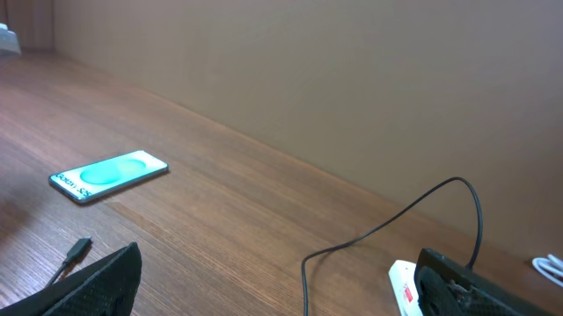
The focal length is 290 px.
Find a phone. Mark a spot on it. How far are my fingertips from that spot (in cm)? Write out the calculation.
Where the fingertips would meet: at (278, 261), depth ≈ 9.5 cm
Phone: at (91, 181), depth ≈ 37.6 cm
Ahead = object depth - fingertip depth = 37.6 - 9.5 = 28.1 cm
Right of the fingertips ≈ -24.9 cm
Down from the fingertips ≈ -0.3 cm
Straight-line distance = √(ahead² + right² + down²) = √(28.1² + (-24.9)² + (-0.3)²) = 37.5 cm
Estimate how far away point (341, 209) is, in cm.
51.2
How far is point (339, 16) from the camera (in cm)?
54.6
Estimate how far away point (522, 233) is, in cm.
53.3
